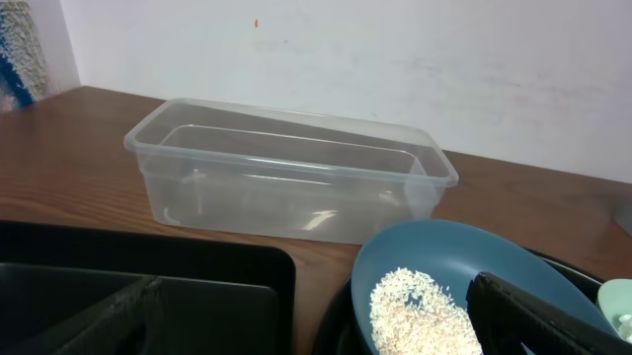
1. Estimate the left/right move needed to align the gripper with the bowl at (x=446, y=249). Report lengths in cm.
13.0 centimetres to the right
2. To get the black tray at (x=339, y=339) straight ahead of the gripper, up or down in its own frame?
down
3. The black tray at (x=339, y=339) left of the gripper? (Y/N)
N
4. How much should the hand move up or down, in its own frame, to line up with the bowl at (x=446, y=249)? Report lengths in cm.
13.6 centimetres down
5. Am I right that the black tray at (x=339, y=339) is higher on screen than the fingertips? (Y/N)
N
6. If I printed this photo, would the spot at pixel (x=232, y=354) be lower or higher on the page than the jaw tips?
lower
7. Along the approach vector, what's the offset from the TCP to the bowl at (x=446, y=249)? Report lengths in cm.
18.8 centimetres
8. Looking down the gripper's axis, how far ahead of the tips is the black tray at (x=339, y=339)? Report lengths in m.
0.098 metres
